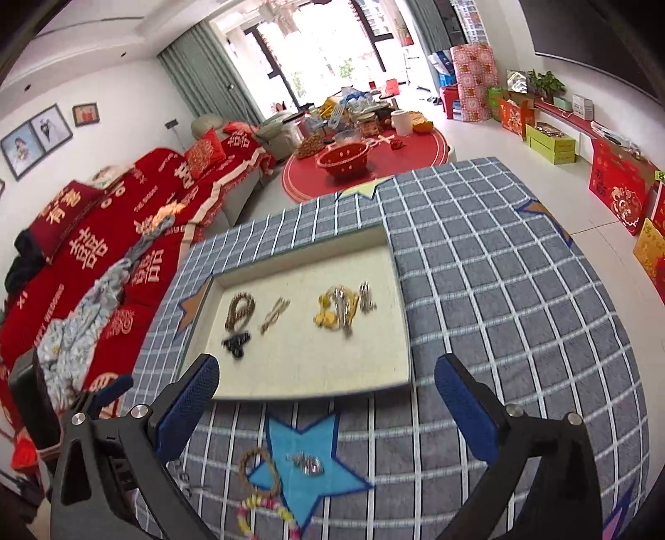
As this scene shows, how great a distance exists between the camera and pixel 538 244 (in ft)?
0.768

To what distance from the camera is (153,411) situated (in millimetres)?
61

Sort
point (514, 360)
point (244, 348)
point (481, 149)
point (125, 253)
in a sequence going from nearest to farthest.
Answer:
point (514, 360) < point (244, 348) < point (125, 253) < point (481, 149)

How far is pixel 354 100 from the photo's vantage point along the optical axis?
1.047 meters

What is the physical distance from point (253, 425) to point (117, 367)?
839mm

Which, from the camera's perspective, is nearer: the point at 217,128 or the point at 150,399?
the point at 150,399

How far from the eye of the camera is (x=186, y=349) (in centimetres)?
31.8

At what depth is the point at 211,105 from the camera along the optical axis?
2513mm

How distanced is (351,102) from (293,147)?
1394 millimetres

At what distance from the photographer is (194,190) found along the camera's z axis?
1.583 metres

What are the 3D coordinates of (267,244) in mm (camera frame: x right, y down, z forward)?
(-107, -74, 465)

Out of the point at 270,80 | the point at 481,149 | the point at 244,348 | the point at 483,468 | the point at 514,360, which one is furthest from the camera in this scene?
the point at 270,80

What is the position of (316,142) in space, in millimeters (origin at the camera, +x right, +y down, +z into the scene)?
(-41, -668, 1074)

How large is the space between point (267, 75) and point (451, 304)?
194.23 inches

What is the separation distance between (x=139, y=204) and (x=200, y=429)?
186.7 centimetres

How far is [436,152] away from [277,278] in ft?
2.238

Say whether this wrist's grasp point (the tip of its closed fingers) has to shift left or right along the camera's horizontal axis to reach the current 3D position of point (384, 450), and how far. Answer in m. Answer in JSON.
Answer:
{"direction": "right", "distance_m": 0.049}

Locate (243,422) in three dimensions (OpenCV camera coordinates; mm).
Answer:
(-93, 156, 249)

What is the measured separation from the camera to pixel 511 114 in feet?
4.197

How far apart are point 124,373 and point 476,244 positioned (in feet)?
3.551

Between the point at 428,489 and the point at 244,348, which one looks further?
the point at 244,348

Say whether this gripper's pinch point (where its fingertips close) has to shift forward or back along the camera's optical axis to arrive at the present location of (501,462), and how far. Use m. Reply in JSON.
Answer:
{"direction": "back", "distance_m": 0.088}

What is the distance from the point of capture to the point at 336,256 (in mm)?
359

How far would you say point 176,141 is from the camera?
7.305ft

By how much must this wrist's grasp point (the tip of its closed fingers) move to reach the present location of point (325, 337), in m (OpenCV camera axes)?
(-0.002, 0.023, 0.150)

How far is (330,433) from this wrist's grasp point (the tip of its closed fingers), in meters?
0.130

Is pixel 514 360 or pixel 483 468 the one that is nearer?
pixel 483 468
